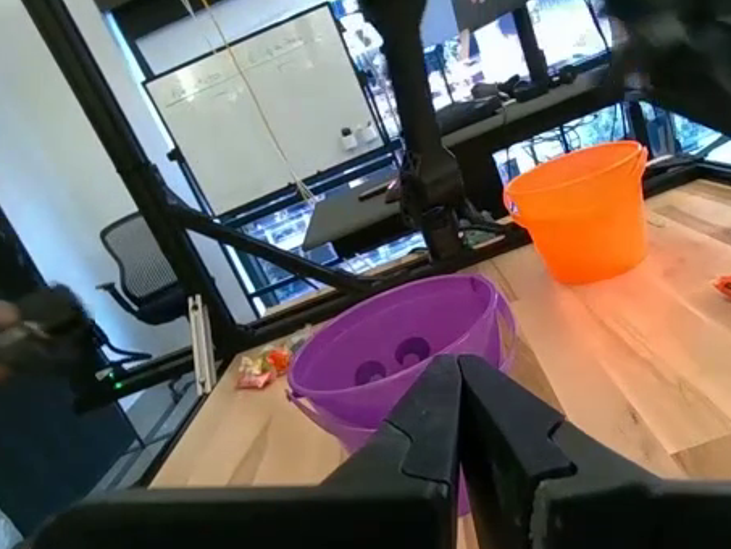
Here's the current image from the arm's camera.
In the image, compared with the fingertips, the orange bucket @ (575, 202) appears higher.
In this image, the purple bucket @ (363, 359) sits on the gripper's left.
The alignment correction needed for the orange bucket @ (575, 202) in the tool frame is 5.6 inches to the right and 1.8 inches down.
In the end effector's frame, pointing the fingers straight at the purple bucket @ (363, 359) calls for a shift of 2.1 inches to the left and 5.5 inches down.
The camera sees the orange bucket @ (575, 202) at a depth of 20.3 inches.
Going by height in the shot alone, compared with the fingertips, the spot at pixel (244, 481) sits lower.
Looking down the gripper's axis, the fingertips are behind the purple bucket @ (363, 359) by 10.5 inches.
